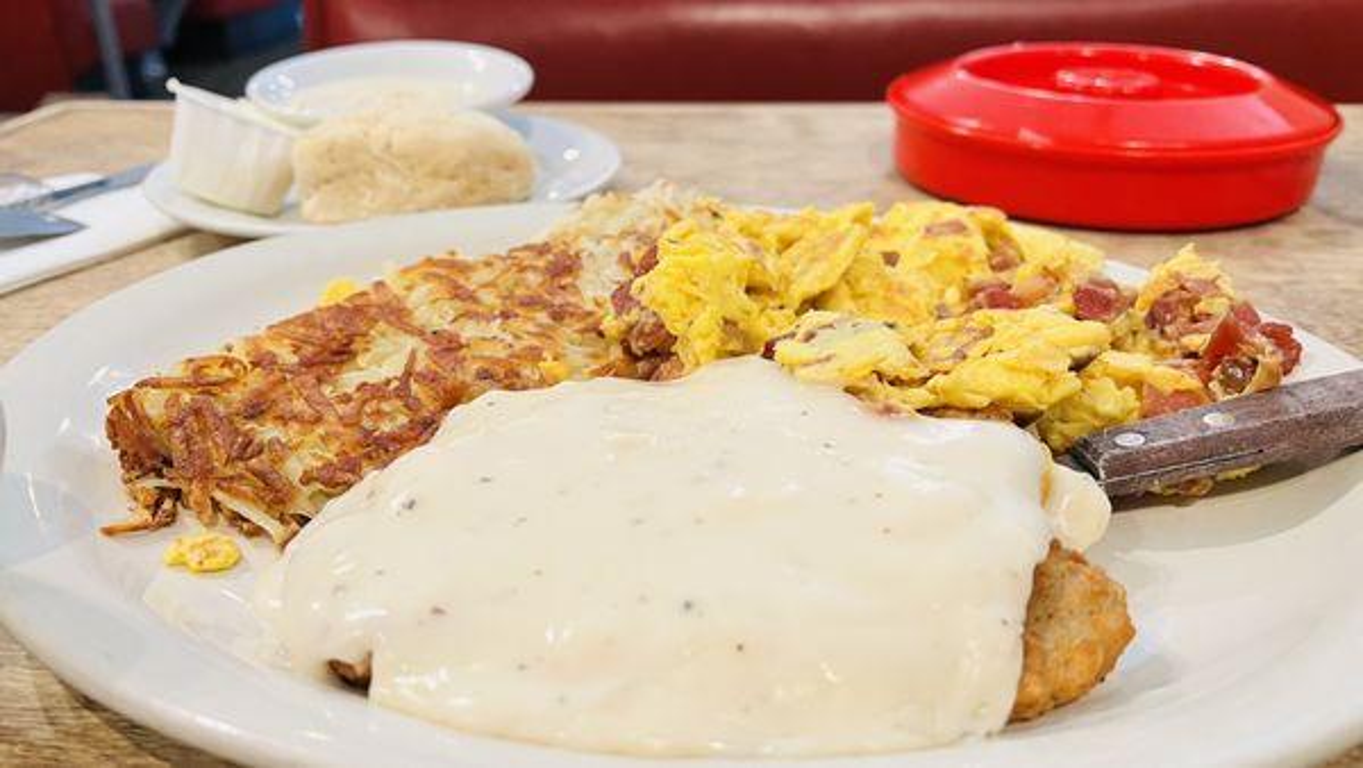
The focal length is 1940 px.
[INFO] camera depth of the red bowl lid: 72cm
[INFO] the red plastic bowl distance from viewpoint: 71cm
[INFO] the red plastic bowl overall length: 16cm
[INFO] the scrambled egg at x=925, y=310–the red plastic bowl at x=1109, y=135 distance: 15cm
